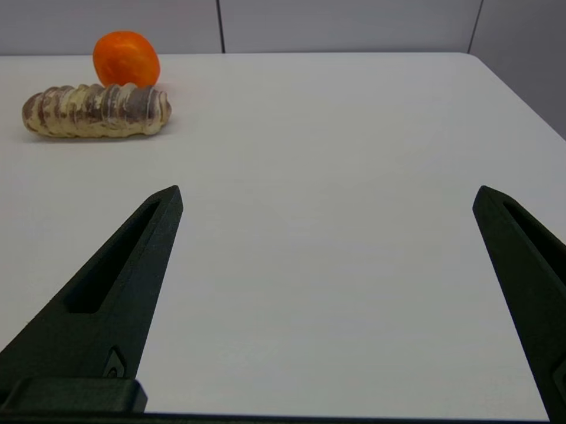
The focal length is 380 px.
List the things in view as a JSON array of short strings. ["round orange object", "ridged tan and brown roll-shaped object", "white tabletop", "dark gripper fingers", "grey wall or panels"]
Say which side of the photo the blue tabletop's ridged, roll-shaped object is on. The left side, but the tabletop is white, not blue.
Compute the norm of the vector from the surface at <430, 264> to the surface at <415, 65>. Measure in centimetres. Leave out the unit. 41.1
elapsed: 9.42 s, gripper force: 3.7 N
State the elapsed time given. 9.42 s
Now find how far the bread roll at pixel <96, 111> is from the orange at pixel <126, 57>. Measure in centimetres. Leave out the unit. 9.4
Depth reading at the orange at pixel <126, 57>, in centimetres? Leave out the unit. 46.2
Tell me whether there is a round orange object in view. Yes, there is.
